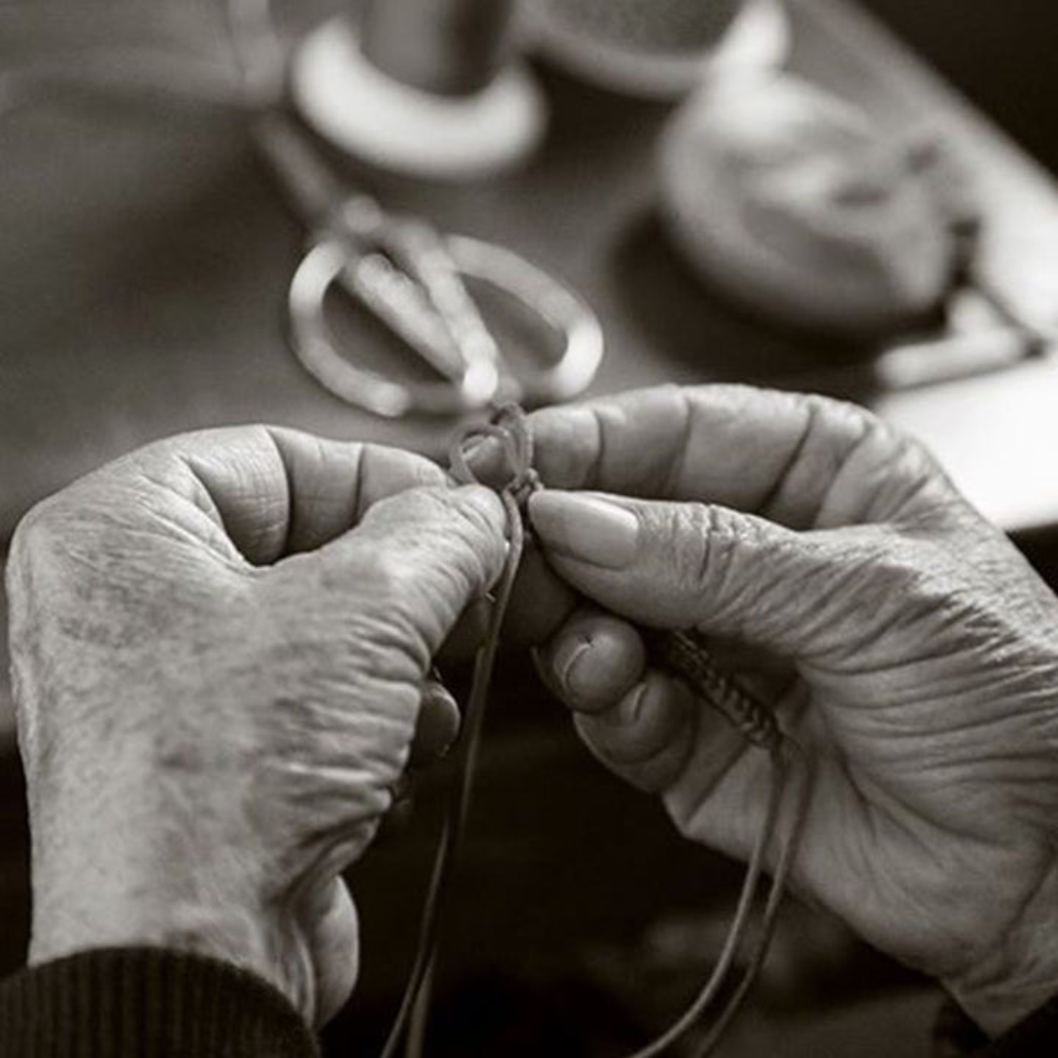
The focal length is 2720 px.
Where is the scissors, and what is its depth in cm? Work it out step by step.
Position in the image: (416, 297)
Edges: (254, 132), (569, 397)
Size in pixels = √((569 - 254)² + (397 - 132)²) = 412 px
Real size ≈ 9.5 cm
Depth = focal length × real size / size in pixels = 2720 × 9.5 / 412 = 62.7 cm
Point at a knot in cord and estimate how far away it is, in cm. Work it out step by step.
Position in the image: (506, 447)
Edges: (473, 423), (529, 495)
Size in pixels = √((529 - 473)² + (495 - 423)²) = 91 px
Real size ≈ 1.7 cm
Depth = focal length × real size / size in pixels = 2720 × 1.7 / 91 = 50.8 cm
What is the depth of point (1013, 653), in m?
0.516
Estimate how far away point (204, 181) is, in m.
0.648
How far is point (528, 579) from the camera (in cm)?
50.9
